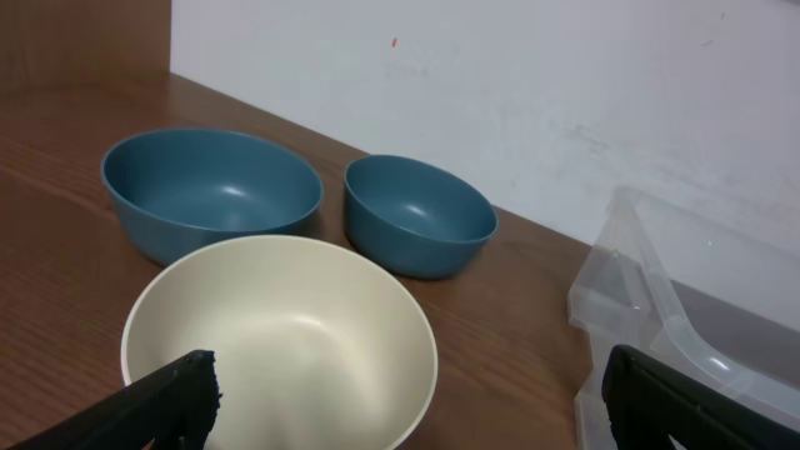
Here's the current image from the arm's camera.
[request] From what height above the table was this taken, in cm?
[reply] It's 24.6 centimetres up.
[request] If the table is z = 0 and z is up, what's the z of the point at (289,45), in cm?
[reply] It's 10.9 centimetres up.
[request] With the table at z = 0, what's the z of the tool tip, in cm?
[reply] I'd estimate 17.0 centimetres.
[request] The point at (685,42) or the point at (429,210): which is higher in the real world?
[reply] It's the point at (685,42).
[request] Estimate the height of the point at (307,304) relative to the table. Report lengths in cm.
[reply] It's 2.4 centimetres up.
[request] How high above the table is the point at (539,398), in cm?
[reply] It's 0.0 centimetres up.
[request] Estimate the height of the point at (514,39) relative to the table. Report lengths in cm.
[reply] Its height is 21.9 centimetres.
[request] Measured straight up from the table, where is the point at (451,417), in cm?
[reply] It's 0.0 centimetres up.
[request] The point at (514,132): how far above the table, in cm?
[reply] Its height is 11.1 centimetres.
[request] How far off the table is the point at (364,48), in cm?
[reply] It's 14.3 centimetres up.
